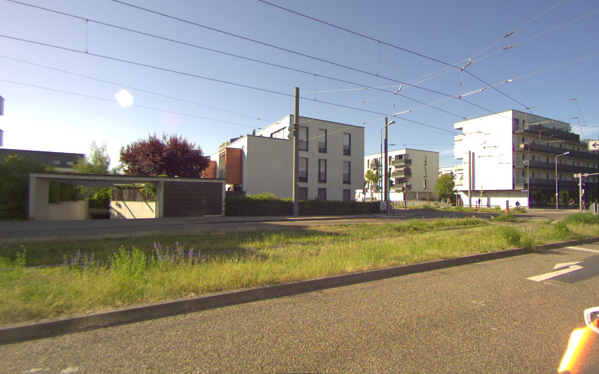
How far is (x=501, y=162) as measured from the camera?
54.0 meters

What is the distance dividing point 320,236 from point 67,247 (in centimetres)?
747

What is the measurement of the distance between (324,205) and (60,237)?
19.4 m

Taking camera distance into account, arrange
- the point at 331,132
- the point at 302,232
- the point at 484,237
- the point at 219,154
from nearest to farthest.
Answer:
the point at 484,237, the point at 302,232, the point at 219,154, the point at 331,132

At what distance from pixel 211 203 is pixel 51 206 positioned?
10545 mm

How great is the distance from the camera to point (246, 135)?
26.8 m

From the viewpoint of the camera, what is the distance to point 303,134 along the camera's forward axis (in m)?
30.2

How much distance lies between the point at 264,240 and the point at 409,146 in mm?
73140

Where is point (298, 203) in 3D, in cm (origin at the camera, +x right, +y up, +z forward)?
(-30, -114, 2514)

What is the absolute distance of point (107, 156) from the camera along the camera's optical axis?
50374mm

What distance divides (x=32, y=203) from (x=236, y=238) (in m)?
14.5

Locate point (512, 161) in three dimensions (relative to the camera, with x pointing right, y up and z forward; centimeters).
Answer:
(3661, 461, 5329)

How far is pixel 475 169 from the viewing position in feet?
191

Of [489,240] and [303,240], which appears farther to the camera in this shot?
[303,240]

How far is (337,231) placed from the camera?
12.2 m

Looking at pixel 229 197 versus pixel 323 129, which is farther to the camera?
pixel 323 129

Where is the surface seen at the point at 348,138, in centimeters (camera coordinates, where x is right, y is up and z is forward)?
(502, 527, 3319)

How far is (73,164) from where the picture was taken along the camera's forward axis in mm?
49092

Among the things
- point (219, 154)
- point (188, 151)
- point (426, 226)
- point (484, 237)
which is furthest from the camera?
point (219, 154)

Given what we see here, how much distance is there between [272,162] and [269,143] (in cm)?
166

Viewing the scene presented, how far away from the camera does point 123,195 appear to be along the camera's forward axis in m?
28.1

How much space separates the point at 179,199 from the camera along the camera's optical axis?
20.6 metres
